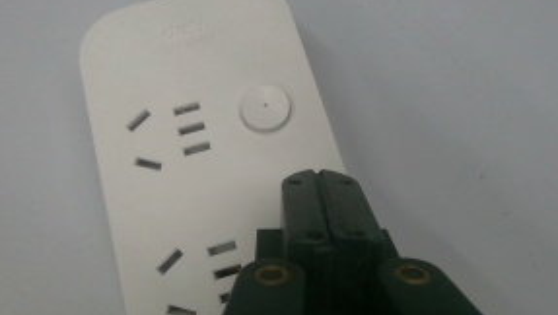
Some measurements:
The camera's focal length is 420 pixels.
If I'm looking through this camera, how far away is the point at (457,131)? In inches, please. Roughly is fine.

Looking through the camera, the point at (457,131) is about 6 inches away.

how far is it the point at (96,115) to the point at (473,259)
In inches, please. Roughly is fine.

The Euclidean distance from the point at (96,115) to the point at (473,259) measures 5 inches.

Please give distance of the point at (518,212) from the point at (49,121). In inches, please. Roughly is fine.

Measured in 3D, the distance from the point at (518,212) to the point at (49,121) is 7 inches.

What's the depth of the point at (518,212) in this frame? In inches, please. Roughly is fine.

The point at (518,212) appears at a camera distance of 6 inches.

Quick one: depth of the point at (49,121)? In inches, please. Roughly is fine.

The estimated depth of the point at (49,121) from the camera is 6 inches.

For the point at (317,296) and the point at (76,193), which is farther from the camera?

Looking at the point at (317,296) and the point at (76,193), the one further back is the point at (76,193).

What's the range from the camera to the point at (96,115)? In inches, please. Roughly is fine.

From the lens, the point at (96,115) is about 5 inches away.

